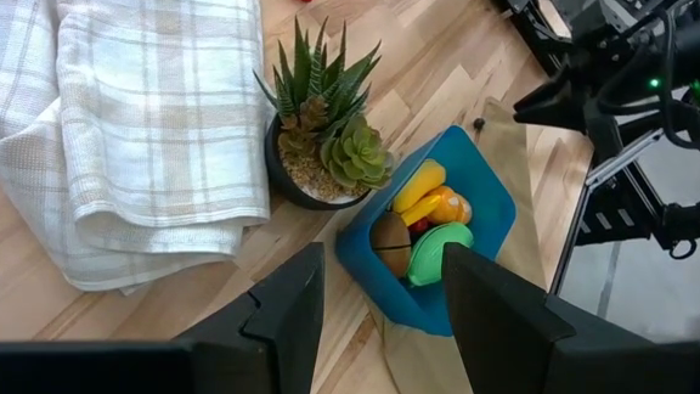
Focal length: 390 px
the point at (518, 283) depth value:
3.1 inches
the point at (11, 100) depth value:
9.4 inches
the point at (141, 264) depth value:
10.4 inches
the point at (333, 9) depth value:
17.5 inches
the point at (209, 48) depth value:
12.6 inches
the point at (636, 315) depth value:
101.7 inches
